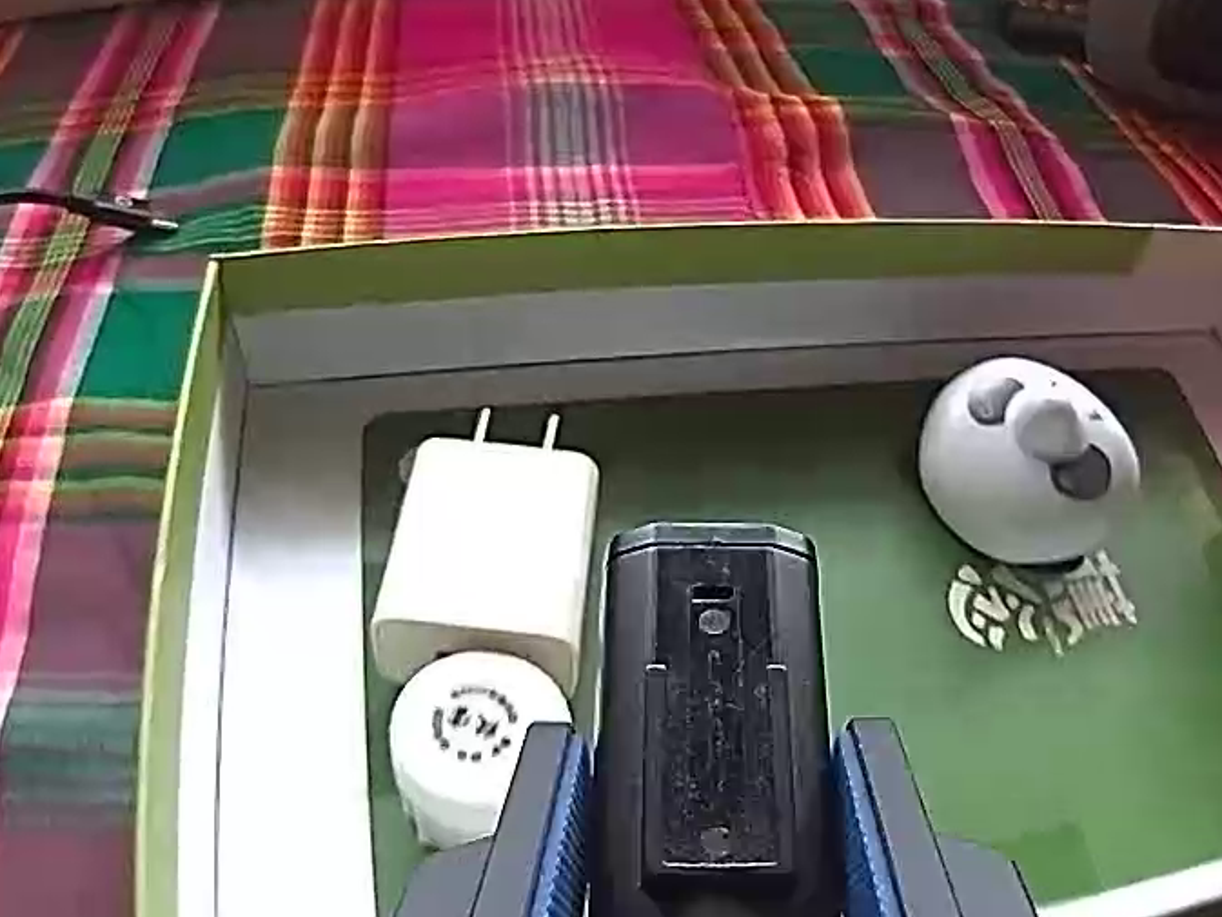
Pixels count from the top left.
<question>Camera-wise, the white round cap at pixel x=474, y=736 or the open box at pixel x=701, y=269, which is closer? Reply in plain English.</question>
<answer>Weighing the white round cap at pixel x=474, y=736 against the open box at pixel x=701, y=269 for camera distance, the nearer is the white round cap.</answer>
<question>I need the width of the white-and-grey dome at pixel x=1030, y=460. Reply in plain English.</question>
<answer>A grasp on the white-and-grey dome at pixel x=1030, y=460 requires a jaw opening of about 1.7 inches.</answer>
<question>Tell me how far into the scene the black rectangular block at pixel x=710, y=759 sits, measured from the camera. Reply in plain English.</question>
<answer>In this image, the depth of the black rectangular block at pixel x=710, y=759 is roughly 4.4 inches.</answer>
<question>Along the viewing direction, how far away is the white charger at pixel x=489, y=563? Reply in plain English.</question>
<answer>In camera coordinates, the white charger at pixel x=489, y=563 has a depth of 6.9 inches.</answer>
